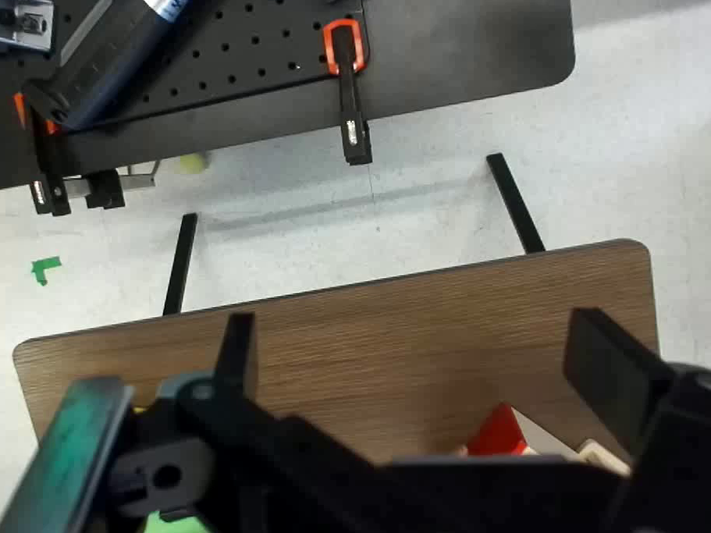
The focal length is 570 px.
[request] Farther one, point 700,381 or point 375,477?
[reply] point 700,381
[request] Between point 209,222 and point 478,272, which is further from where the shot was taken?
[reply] point 209,222
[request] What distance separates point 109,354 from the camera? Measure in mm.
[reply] approx. 576 millimetres
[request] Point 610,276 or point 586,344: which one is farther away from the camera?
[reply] point 610,276
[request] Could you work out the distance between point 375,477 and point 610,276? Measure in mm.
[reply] approx. 498 millimetres
